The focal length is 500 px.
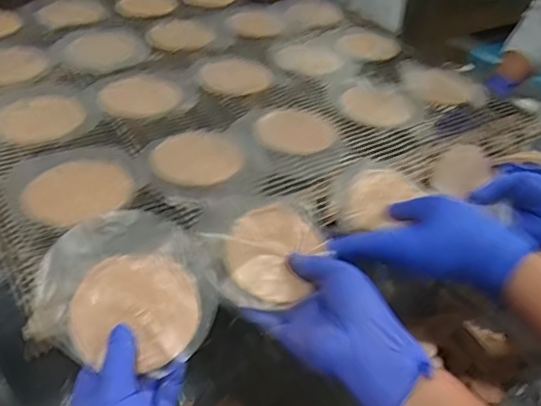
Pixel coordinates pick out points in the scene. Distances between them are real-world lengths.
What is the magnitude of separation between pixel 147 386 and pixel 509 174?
422 mm

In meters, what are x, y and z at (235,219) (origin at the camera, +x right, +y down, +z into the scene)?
(-0.030, 0.014, 0.423)

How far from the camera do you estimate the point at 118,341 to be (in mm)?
339

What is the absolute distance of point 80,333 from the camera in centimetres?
34.5

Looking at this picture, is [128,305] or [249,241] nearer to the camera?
[128,305]

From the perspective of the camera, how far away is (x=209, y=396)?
729 millimetres

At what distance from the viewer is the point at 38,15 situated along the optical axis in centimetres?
72.8

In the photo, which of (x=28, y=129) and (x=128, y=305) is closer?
(x=128, y=305)

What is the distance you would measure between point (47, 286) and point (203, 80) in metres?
0.342

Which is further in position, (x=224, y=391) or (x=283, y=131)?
(x=224, y=391)

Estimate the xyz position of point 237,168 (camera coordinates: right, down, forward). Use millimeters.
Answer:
(-32, -34, 484)

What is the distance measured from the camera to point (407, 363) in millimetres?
326

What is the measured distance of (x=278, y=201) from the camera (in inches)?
17.35

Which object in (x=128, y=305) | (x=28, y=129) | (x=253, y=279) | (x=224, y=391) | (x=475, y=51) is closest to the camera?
(x=128, y=305)

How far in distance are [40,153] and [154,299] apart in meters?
0.216

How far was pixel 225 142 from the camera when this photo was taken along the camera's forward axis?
51.6 centimetres

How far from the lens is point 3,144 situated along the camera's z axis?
0.493 meters

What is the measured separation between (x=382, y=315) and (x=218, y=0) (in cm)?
66.7

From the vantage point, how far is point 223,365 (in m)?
0.732

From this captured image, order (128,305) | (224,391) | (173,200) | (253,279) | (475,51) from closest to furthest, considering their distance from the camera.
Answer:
(128,305)
(253,279)
(173,200)
(224,391)
(475,51)

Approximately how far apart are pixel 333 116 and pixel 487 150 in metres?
0.182

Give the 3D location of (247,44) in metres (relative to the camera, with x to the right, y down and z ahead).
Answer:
(-0.032, -0.220, 0.702)

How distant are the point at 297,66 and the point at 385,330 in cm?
41.1
